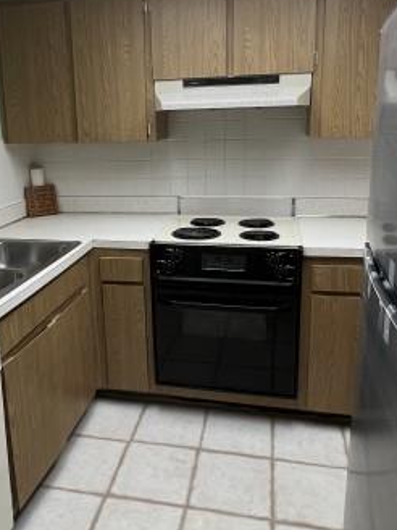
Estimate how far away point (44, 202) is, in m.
2.99
